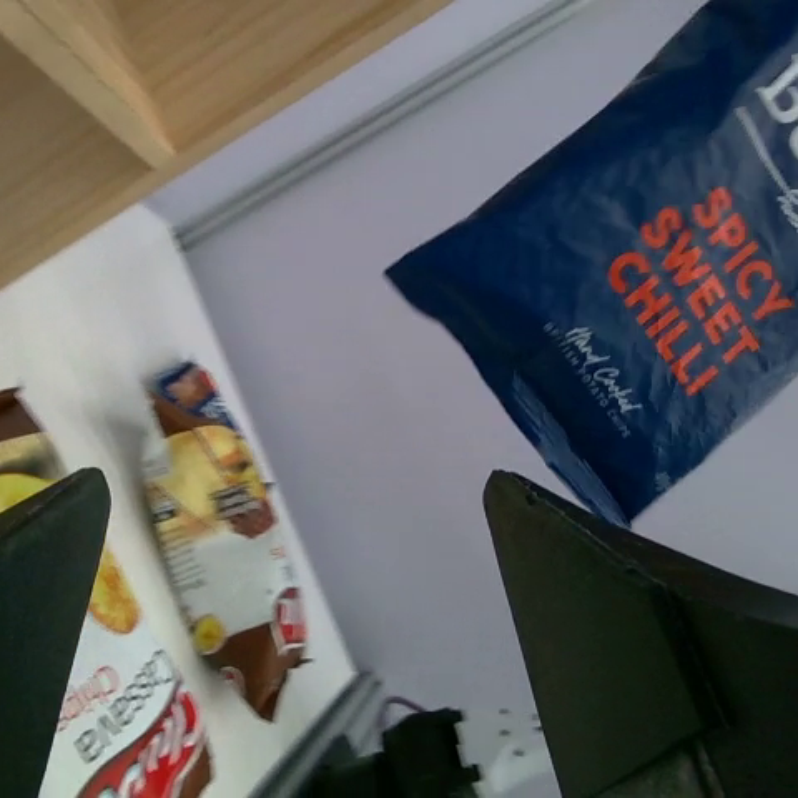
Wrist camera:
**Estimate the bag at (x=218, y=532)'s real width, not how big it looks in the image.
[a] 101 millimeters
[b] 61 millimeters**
[a]

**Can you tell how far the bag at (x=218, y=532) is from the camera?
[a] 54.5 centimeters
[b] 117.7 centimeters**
[a]

